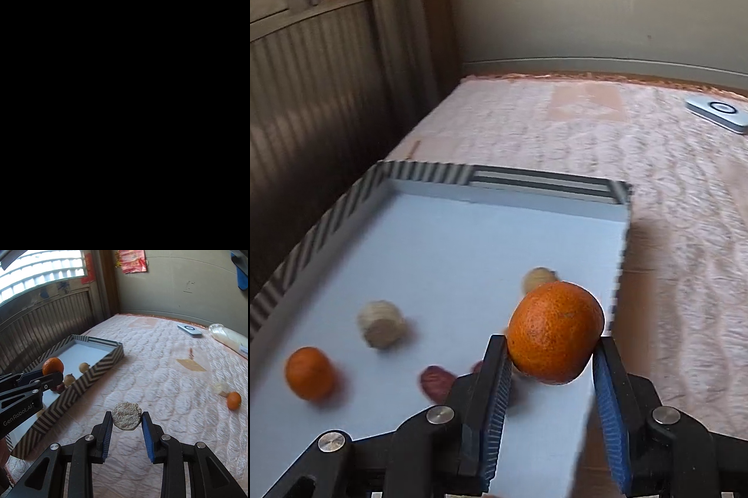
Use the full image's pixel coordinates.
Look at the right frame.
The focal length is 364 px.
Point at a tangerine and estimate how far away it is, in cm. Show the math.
Location: (556, 331)
Edge pixels: (528, 375), (573, 283)
Apparent span = √((573 − 528)² + (375 − 283)²) = 102 px
Actual span ≈ 3.2 cm
Distance = focal length × actual span / apparent span = 364 × 3.2 / 102 = 11.4 cm
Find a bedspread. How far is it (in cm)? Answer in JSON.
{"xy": [732, 243], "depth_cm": 26.1}
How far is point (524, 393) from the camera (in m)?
0.18
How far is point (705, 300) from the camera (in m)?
0.22
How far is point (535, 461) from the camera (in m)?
0.16
